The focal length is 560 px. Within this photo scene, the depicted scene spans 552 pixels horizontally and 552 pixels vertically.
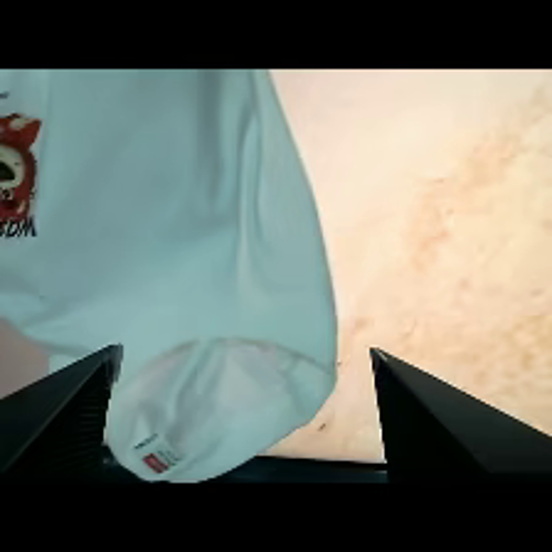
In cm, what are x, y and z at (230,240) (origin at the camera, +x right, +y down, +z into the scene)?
(-0.6, -4.0, 34.4)

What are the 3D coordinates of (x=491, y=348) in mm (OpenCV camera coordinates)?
(141, 24, 316)

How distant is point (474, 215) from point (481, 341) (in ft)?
0.230

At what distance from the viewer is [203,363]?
359 millimetres

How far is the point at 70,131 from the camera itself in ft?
1.158

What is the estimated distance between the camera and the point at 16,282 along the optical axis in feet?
1.267

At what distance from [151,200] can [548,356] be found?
24.6 centimetres

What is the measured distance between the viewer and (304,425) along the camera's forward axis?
35.1 cm

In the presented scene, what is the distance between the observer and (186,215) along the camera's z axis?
350mm

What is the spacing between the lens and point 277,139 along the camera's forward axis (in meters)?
0.332

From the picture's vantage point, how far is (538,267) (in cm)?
30.5

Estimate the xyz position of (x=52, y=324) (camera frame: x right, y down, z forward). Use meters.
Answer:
(-0.129, 0.012, 0.392)

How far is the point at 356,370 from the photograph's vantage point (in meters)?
0.340

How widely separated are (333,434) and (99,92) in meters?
0.273

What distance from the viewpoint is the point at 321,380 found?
1.127ft

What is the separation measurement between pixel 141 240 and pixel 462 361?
207mm

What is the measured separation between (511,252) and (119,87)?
247mm

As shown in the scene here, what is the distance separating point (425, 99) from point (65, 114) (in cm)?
21.4
